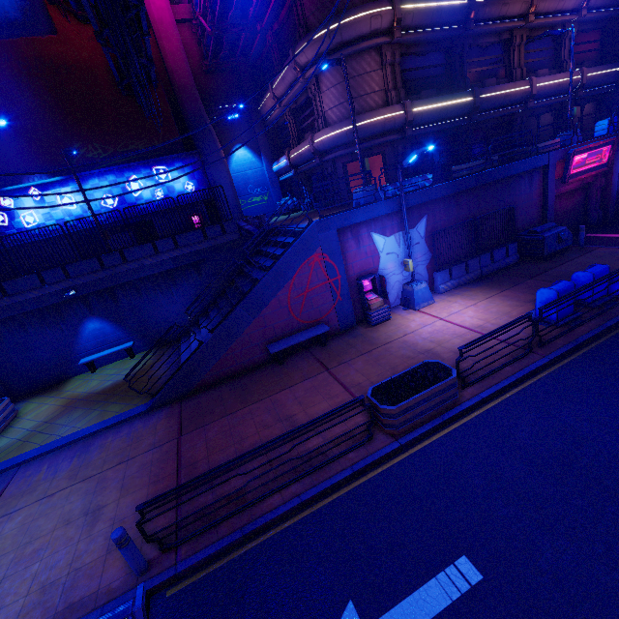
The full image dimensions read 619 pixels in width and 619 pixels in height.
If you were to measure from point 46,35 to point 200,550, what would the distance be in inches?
1030

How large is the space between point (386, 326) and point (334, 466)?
6824mm

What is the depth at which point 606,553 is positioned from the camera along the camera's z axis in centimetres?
455

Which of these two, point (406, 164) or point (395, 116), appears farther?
point (395, 116)

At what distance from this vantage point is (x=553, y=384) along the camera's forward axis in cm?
781

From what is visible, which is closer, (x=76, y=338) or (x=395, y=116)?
(x=76, y=338)

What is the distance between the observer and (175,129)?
67.5ft

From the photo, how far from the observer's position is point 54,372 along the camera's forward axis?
15.2 meters

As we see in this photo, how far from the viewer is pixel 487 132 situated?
21.3m

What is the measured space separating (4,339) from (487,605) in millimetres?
19301

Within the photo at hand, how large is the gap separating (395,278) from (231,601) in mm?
11860

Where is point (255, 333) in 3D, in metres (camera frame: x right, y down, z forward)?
(-2.04, 0.90, 11.74)

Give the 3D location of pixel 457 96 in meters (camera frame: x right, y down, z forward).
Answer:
(8.84, -12.70, 18.44)

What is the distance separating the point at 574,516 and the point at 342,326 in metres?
8.93

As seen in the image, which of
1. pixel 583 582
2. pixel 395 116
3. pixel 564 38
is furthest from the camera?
pixel 564 38

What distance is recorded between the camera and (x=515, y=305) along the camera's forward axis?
11.6 meters

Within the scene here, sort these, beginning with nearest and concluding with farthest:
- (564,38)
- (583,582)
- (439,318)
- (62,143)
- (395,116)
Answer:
(583,582) → (439,318) → (395,116) → (62,143) → (564,38)

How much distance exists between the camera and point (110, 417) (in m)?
11.0

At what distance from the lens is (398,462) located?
6812 millimetres

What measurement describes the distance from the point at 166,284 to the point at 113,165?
10.1 meters

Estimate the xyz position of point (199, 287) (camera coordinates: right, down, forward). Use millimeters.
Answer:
(-5930, -1176, 16719)

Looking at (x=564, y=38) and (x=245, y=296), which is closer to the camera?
(x=245, y=296)

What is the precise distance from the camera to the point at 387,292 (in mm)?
12734
